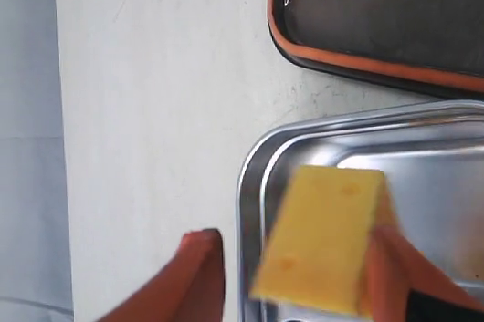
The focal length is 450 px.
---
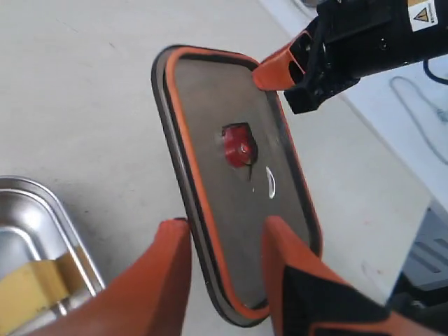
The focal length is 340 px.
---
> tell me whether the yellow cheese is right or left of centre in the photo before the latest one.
right
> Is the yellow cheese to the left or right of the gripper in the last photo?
left
